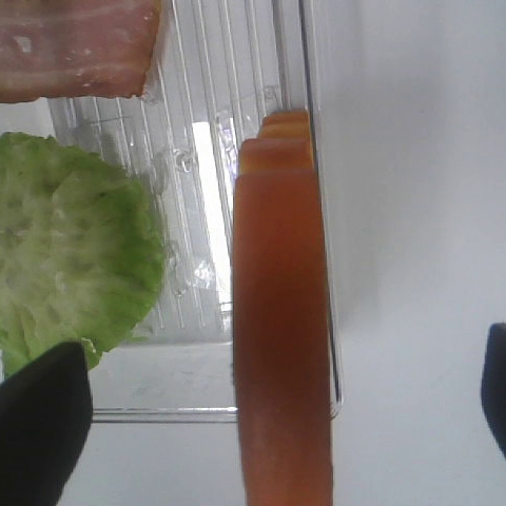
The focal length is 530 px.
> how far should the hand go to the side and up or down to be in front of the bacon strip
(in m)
left 0.107 m; up 0.065 m
